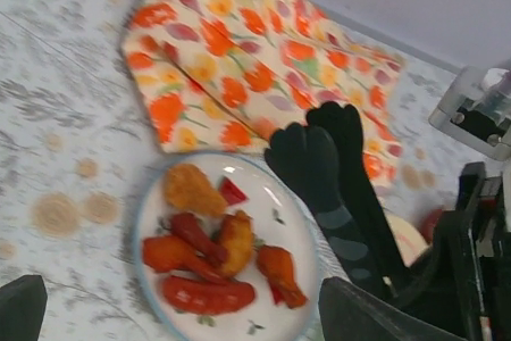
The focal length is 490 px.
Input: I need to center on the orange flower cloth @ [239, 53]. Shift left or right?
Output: right
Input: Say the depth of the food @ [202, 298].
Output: 41.3 cm
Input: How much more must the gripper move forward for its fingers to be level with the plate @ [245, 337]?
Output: 12.8 cm
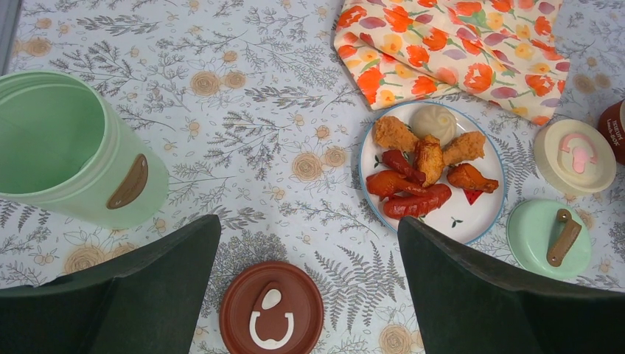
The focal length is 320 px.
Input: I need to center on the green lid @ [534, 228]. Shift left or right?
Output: right
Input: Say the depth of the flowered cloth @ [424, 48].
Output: 45.6 cm
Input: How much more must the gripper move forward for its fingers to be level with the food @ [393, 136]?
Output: 22.2 cm
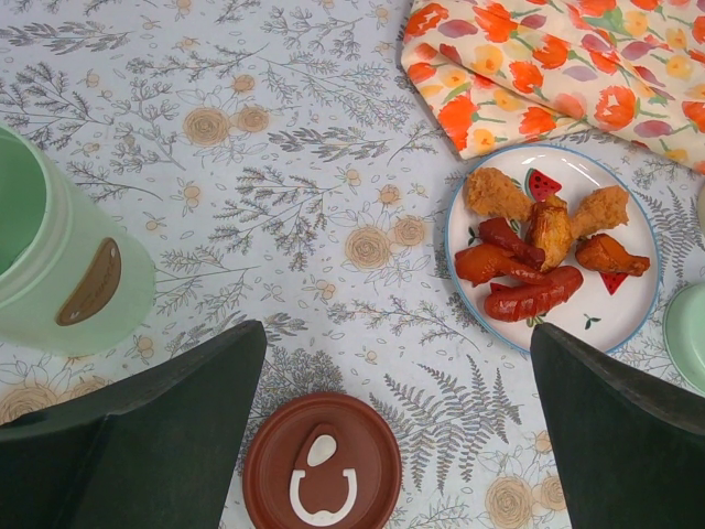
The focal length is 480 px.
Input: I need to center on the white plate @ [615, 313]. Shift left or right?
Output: right
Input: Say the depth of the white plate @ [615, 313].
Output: 42.7 cm
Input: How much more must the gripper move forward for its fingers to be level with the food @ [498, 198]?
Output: 22.9 cm
